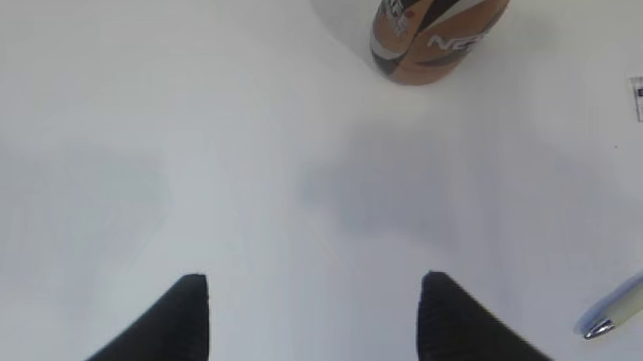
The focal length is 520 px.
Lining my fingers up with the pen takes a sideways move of 174 millimetres to the right.
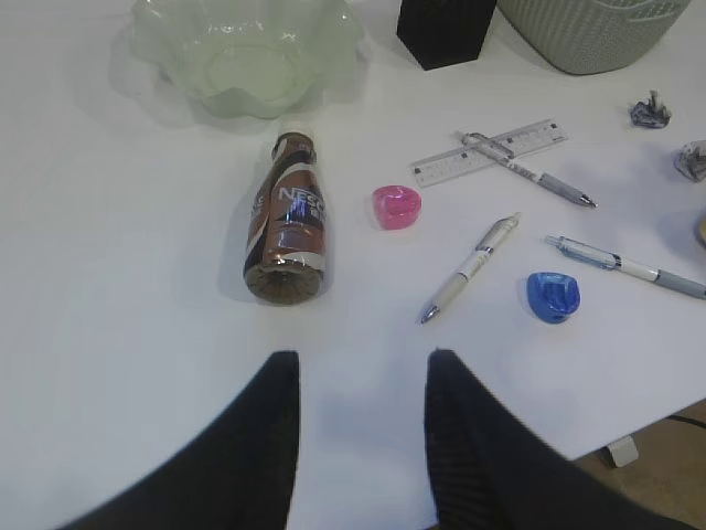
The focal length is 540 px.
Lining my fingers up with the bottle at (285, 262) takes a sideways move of 51 millimetres to the left.
